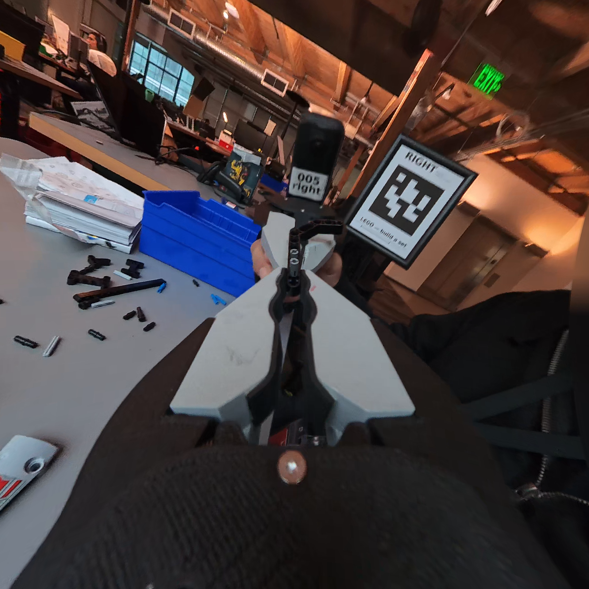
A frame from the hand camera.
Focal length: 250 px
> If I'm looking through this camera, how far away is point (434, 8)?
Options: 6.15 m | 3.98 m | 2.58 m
2.58 m
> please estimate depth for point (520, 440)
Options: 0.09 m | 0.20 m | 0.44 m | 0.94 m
0.20 m
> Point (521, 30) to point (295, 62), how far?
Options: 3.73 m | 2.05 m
3.73 m
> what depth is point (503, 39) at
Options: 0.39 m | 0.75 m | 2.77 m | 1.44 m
2.77 m
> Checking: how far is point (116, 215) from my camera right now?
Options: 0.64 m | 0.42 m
0.42 m
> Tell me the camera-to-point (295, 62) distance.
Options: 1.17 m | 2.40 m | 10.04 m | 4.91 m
4.91 m
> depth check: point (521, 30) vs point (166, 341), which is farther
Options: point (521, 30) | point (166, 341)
point (521, 30)
